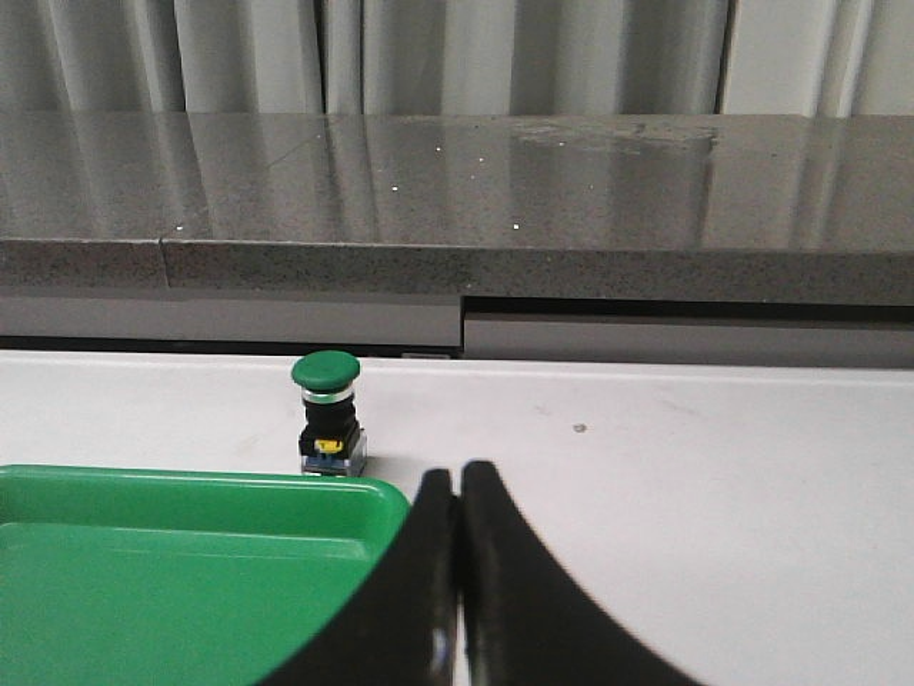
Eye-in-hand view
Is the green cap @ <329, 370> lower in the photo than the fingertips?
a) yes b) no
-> b
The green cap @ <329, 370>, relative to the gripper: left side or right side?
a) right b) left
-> b
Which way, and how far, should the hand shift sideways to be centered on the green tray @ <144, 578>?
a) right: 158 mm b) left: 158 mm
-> b
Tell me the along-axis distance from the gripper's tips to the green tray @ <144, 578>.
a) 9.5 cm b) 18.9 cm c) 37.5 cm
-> b
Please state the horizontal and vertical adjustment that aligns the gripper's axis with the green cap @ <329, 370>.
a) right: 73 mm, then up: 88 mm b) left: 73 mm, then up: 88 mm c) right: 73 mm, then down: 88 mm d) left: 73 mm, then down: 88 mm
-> d
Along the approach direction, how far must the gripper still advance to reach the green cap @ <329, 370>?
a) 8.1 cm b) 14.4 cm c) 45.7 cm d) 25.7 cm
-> d
